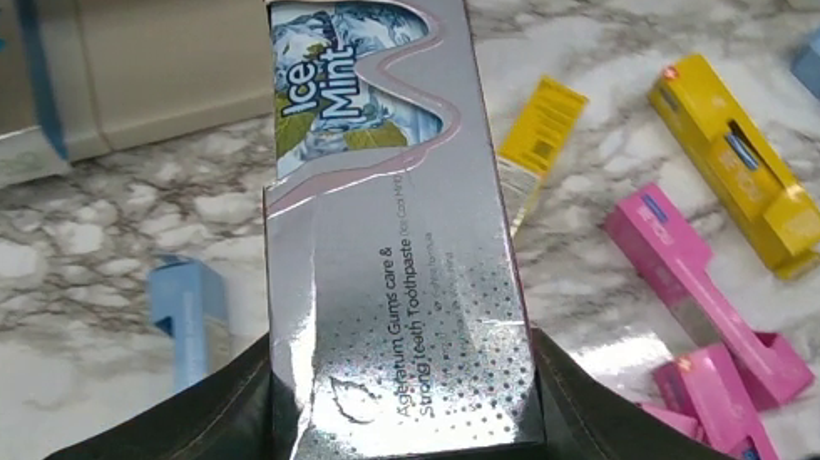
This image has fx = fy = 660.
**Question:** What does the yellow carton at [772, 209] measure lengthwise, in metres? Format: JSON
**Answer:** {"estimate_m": 0.170}

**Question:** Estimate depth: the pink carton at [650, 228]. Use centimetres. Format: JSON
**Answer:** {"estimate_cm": 42.2}

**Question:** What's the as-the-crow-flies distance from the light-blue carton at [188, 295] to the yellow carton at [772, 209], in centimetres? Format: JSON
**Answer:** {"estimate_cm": 37.8}

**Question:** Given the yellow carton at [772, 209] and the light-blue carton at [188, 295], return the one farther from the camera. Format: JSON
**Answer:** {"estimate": "yellow carton"}

